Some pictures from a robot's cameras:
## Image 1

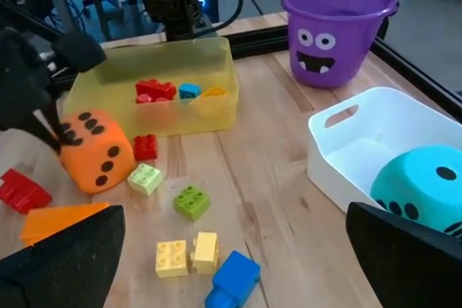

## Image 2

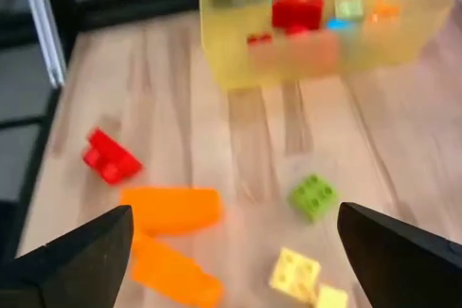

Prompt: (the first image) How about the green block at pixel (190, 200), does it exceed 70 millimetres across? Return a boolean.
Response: false

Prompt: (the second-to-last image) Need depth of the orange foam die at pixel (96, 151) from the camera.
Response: 368 millimetres

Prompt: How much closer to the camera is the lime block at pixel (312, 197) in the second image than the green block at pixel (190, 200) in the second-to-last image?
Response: 94 millimetres

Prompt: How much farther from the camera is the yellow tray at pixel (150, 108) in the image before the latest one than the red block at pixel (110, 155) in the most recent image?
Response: 108 millimetres

